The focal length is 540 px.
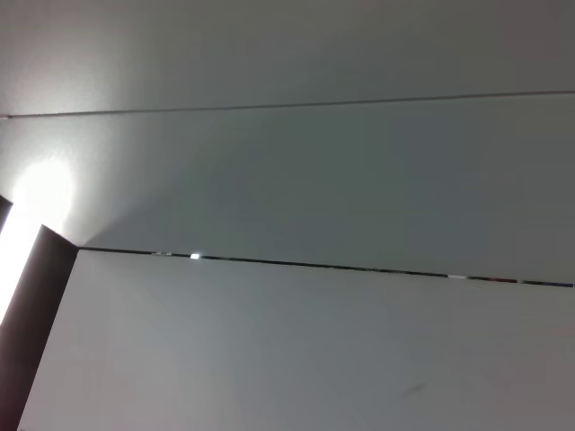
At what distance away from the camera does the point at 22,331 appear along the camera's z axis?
8.294 ft

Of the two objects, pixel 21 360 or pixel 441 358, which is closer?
pixel 441 358

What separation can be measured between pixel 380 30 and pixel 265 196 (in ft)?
1.080

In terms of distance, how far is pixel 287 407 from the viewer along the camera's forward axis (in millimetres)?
815

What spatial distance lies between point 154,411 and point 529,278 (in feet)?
1.991

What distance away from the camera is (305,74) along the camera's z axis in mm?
462

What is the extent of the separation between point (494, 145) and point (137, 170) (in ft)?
1.425

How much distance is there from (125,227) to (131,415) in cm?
30.5

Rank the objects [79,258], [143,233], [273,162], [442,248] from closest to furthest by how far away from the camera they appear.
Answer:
1. [273,162]
2. [442,248]
3. [143,233]
4. [79,258]

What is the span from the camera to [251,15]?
16.30 inches

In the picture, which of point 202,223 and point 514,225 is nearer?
point 514,225

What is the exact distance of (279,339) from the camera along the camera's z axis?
2.821ft

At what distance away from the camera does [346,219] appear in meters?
0.705

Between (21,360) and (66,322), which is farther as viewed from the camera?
(21,360)

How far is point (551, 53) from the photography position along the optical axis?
15.21 inches

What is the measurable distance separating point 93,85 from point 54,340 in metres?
0.628

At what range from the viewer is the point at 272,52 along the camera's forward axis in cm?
44.5

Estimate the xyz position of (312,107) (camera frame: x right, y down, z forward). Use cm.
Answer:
(1.7, -10.1, 50.2)

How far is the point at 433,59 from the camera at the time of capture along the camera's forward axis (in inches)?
16.35

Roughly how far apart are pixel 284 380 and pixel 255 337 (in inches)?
3.32

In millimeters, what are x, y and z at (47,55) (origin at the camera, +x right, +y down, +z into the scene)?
(-232, -152, 517)

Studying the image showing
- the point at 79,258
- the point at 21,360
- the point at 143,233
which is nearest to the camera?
the point at 143,233

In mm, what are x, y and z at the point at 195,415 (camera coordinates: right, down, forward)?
(-153, 311, 856)
